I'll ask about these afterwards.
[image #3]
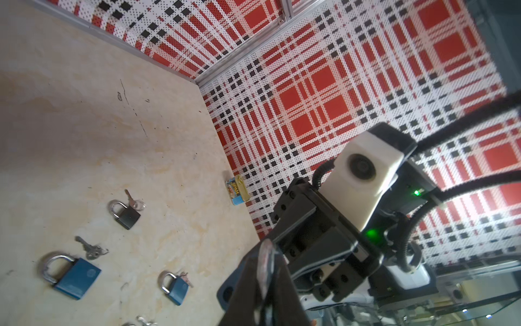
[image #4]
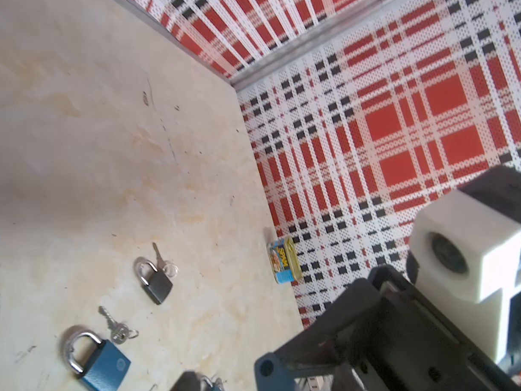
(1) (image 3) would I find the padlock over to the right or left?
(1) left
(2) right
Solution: 1
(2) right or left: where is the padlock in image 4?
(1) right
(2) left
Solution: 2
